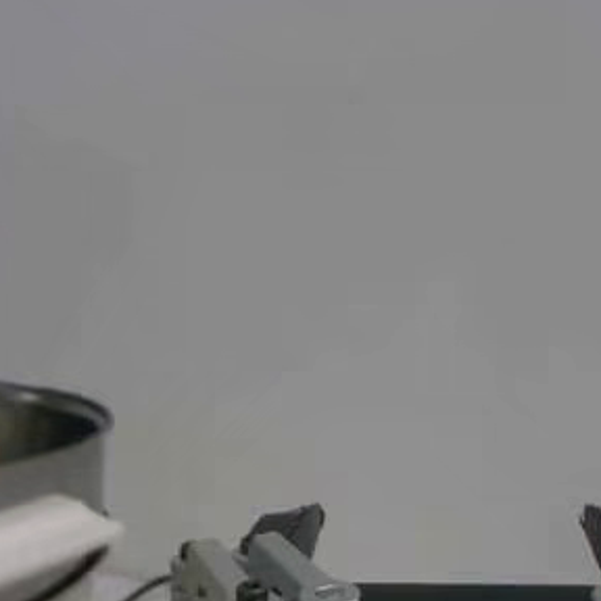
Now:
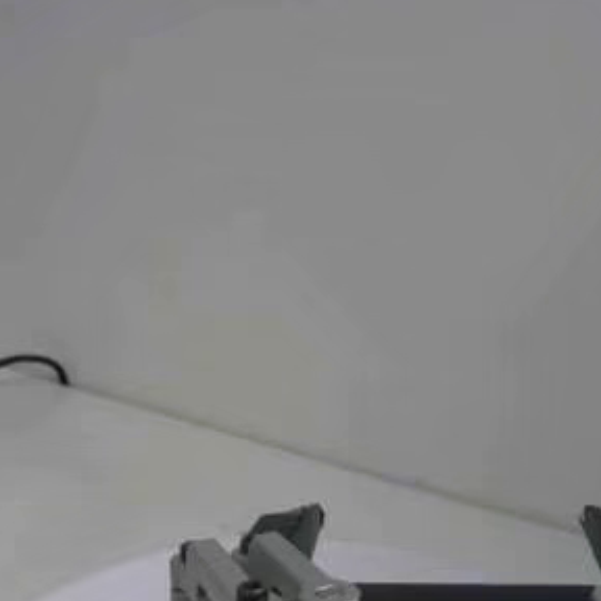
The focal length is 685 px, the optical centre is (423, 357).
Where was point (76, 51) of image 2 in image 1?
[194, 279]
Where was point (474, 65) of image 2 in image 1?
[582, 257]
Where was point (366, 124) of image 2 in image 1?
[478, 323]
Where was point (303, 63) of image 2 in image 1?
[410, 271]
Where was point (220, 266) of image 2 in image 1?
[344, 470]
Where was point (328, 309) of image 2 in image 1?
[458, 508]
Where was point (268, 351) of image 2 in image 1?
[399, 553]
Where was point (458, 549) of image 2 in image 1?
out of view
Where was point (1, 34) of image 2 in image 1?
[127, 271]
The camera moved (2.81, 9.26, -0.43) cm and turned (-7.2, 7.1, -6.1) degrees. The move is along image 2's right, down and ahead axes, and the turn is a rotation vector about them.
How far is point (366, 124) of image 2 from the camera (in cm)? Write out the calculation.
Match in image 1: (478, 323)
Lens distortion: small
Without the rotation = (478, 323) rotated by (7.2, -7.1, 6.1) degrees = (401, 238)
Parallax in y = 238 - 124 = 114 px
Pixels from centre = 238 - 357 = -119 px
Depth = (focal length * move down - pixels from centre * move ahead) / parallax = (685 * 9.26 - (-119) * (-0.43)) / 114 = (6343.1 - 51.17) / 114 = 6291.93 / 114 = 55.2 cm
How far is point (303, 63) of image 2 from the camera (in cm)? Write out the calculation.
Match in image 1: (410, 271)
Lens distortion: small
Without the rotation = (410, 271) rotated by (7.2, -7.1, 6.1) degrees = (337, 175)
Parallax in y = 175 - 63 = 112 px
Pixels from centre = 175 - 357 = -182 px
Depth = (focal length * move down - pixels from centre * move ahead) / parallax = (685 * 9.26 - (-182) * (-0.43)) / 112 = (6343.1 - 78.26) / 112 = 6264.84 / 112 = 55.9 cm
